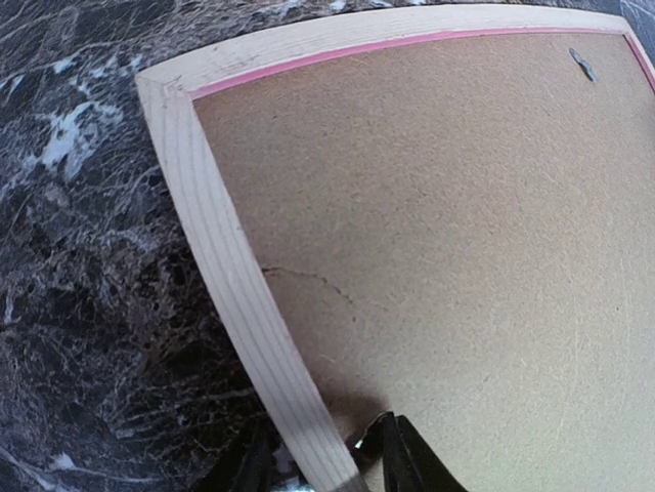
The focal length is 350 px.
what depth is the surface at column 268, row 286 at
~9.7 centimeters
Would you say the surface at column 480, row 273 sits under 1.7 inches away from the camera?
no
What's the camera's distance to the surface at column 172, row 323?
~9.8 centimeters
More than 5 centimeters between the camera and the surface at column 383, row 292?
yes
